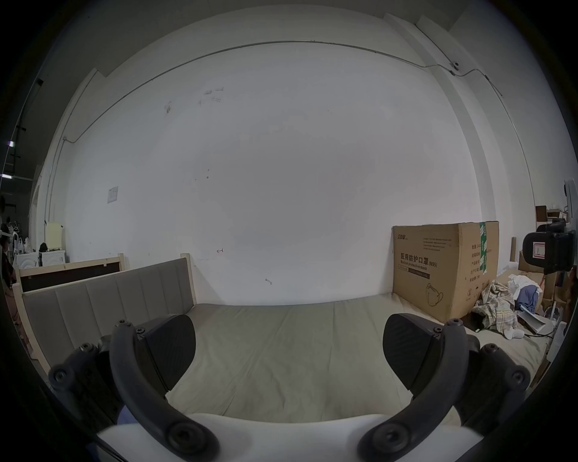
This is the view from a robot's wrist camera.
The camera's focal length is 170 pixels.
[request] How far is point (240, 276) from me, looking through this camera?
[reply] Approx. 1125 mm
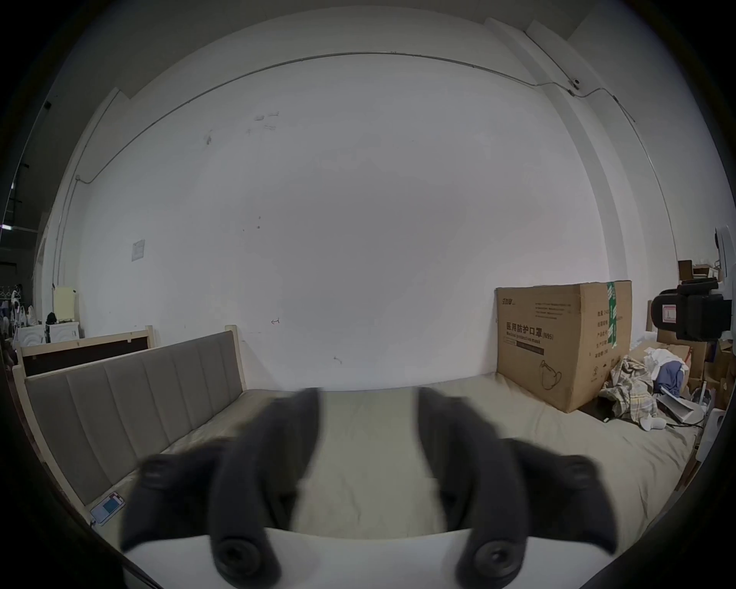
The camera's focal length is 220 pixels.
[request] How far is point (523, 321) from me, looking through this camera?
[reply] Approx. 879 mm
